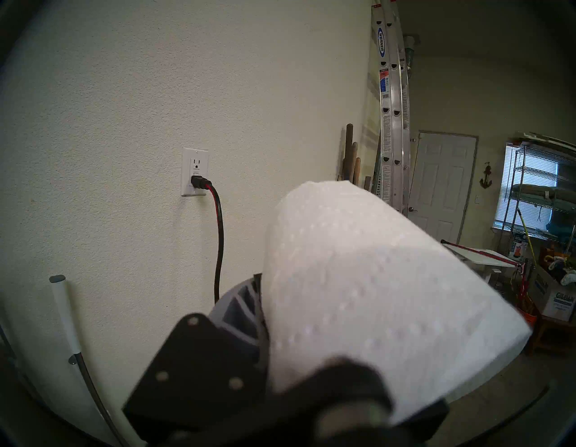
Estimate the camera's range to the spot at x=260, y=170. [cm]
70.6 cm or so.
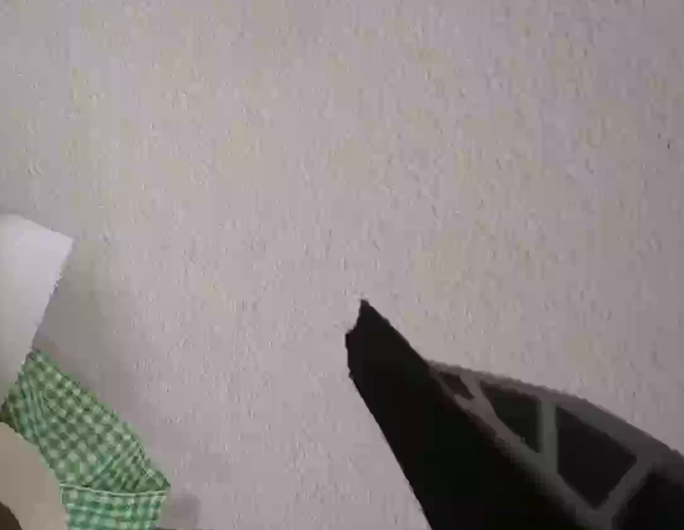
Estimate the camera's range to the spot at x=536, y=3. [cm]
26.1 cm or so.
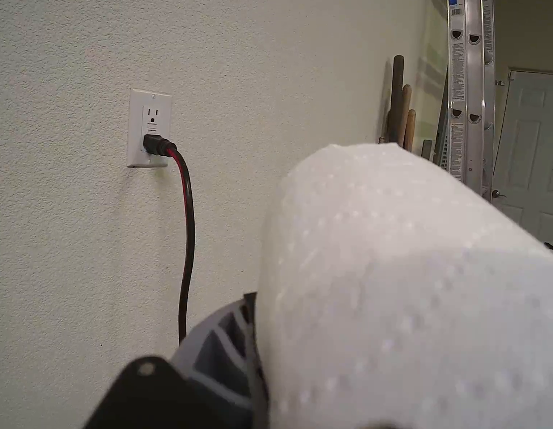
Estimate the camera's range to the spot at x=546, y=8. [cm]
264.4 cm or so.
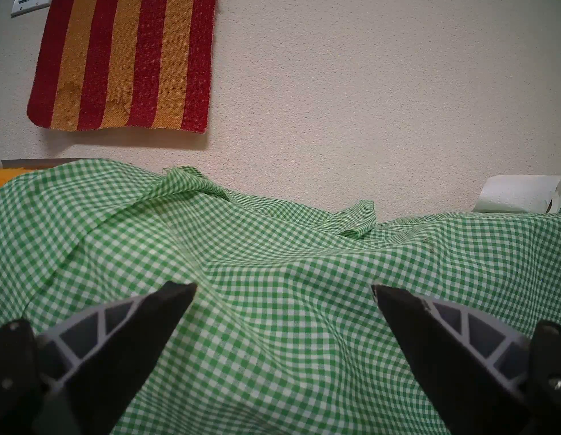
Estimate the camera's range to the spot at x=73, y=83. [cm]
45.1 cm or so.
